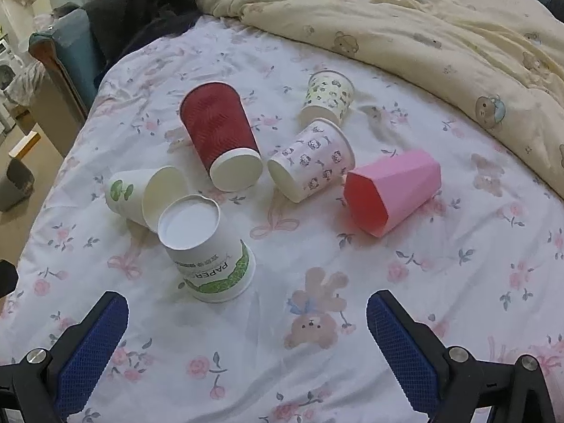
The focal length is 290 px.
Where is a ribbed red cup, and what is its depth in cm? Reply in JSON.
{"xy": [212, 114], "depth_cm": 32.8}
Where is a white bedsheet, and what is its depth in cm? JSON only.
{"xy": [202, 393], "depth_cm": 20.3}
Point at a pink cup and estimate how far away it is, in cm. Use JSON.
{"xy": [384, 191], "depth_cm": 23.2}
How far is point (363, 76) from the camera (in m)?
0.421
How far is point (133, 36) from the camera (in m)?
0.781
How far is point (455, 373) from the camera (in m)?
0.055
